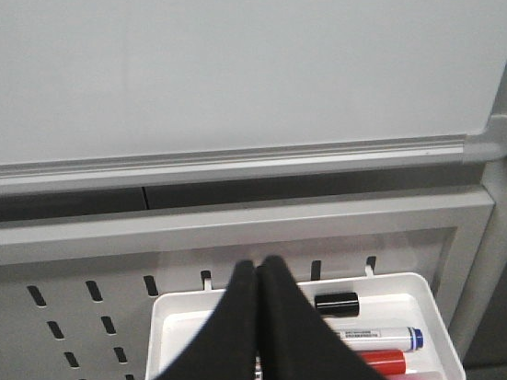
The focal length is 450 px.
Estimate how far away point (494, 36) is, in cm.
22.8
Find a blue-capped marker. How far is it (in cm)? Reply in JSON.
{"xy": [374, 334], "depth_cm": 30.9}
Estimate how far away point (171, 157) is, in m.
0.255
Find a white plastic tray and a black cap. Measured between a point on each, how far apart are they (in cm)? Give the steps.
White plastic tray: at (186, 312), depth ≈ 32.5 cm
Black cap: at (337, 305), depth ≈ 33.2 cm
Offset in the image plane ≈ 11.0 cm
Depth offset = 33.2 - 32.5 = 0.7 cm
Straight-line distance = √(offset in the image plane² + depth offset²) = √(11.0² + 0.7²) = 11.0 cm
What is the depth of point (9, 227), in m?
0.283
